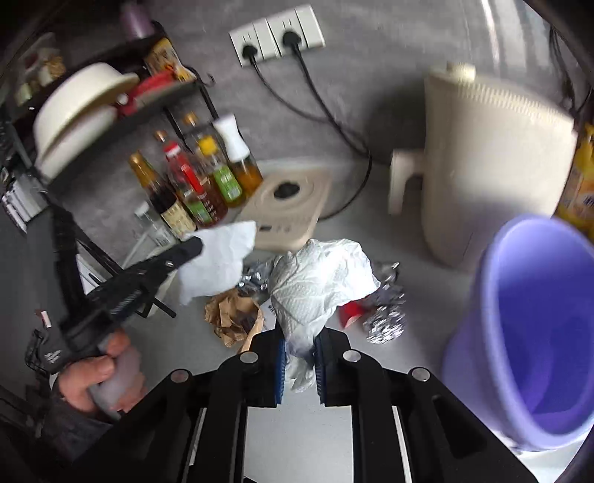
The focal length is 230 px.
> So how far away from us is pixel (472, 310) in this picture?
~11.0cm.
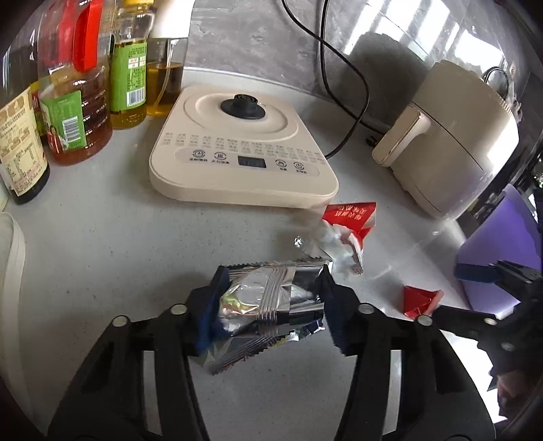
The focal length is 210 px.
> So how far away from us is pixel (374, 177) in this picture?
~29.2cm.
